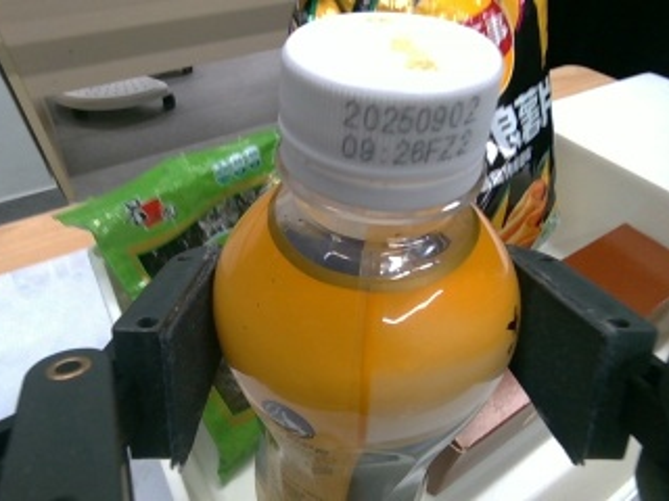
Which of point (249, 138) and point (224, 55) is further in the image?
point (224, 55)

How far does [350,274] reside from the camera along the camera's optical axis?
67 millimetres

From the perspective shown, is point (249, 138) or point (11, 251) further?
point (11, 251)

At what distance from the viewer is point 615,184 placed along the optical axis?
0.28 metres

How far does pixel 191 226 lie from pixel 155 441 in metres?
0.15

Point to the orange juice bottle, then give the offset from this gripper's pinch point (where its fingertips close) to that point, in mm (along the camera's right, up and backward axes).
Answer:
(366, 314), offset (0, -3, 46)

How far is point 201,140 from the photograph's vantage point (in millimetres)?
1593

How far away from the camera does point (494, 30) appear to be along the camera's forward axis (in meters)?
0.21

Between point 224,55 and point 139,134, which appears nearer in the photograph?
point 224,55

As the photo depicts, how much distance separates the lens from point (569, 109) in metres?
0.51

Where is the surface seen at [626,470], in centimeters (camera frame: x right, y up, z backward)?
(14.0, -10.6, -22.3)

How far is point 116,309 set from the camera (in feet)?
0.62

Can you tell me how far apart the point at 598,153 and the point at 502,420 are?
7.53 inches

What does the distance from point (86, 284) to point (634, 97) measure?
0.60 metres

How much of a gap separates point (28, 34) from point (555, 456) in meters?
1.34

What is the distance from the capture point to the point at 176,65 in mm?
1290

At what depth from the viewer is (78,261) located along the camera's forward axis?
31.5 cm

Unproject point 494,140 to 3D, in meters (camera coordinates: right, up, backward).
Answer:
(0.076, 0.052, -0.220)
